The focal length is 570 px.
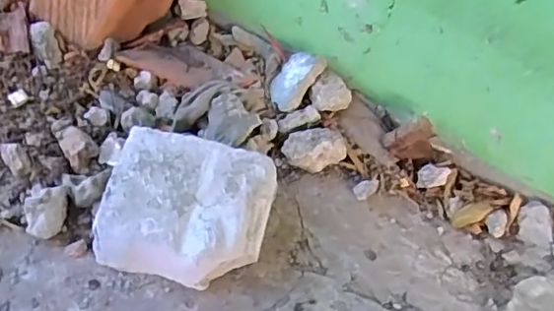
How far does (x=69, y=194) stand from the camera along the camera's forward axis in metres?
0.865

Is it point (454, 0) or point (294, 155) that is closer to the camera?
point (454, 0)

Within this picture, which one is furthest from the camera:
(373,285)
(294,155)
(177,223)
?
(294,155)

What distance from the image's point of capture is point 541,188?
95.2 cm

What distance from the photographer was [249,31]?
1.131m

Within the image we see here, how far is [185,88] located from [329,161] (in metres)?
0.286

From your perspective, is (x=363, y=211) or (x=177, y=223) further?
(x=363, y=211)

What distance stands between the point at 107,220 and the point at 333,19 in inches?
19.71

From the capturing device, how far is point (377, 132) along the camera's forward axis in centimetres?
100.8

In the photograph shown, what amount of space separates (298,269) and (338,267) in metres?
0.062

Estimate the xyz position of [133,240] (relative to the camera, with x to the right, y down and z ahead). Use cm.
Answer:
(-19.1, 11.3, 76.0)

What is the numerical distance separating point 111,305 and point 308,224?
12.39 inches

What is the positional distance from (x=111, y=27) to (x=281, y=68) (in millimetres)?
313

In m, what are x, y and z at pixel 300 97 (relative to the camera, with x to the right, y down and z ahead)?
(0.041, -0.102, 1.008)

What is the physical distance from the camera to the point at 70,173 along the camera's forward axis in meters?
0.904

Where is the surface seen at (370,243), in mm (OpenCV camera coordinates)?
(146, 138, 896)

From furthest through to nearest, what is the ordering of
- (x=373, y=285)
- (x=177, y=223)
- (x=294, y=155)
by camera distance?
(x=294, y=155) > (x=373, y=285) > (x=177, y=223)

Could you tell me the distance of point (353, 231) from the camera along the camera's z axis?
2.975 feet

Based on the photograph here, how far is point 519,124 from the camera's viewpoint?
0.897 metres

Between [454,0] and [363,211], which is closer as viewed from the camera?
[454,0]

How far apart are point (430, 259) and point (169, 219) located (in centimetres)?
41.1

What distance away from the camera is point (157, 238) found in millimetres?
761

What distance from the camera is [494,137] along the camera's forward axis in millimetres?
940
